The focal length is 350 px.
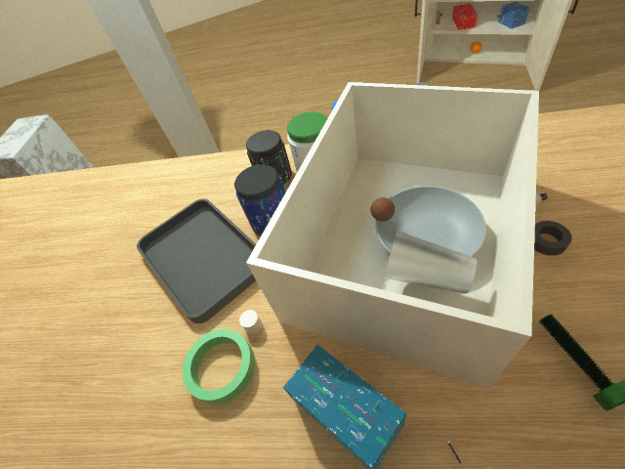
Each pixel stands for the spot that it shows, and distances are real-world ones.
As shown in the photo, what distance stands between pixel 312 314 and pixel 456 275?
0.196 meters

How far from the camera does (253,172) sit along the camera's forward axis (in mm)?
603

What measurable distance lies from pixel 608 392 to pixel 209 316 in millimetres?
532

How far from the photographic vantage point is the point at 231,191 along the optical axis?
2.479 feet

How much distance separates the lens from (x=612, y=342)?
0.455m

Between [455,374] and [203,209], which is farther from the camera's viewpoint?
[203,209]

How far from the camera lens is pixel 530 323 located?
322 millimetres

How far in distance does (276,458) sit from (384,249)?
1.126 ft

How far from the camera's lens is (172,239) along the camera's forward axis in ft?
2.273

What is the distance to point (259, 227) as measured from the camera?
2.070 ft

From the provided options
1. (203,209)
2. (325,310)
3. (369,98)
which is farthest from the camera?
(203,209)

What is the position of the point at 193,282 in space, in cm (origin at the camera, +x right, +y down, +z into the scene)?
(-21.0, 8.5, 62.0)

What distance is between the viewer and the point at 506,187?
0.585 m

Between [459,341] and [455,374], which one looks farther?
[455,374]

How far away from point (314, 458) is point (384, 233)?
0.344m

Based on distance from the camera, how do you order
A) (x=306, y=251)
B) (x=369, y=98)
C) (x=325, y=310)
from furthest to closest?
(x=369, y=98), (x=306, y=251), (x=325, y=310)

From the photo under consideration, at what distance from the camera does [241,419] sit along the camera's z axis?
1.546 feet

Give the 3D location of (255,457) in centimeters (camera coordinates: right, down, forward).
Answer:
(-7.2, 28.1, 44.1)

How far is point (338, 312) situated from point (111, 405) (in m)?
0.368

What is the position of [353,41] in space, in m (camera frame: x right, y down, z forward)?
(0.291, -1.387, 2.520)

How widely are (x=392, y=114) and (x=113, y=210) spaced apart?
628mm

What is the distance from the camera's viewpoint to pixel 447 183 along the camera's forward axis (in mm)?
666

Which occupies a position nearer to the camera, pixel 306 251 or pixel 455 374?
pixel 455 374
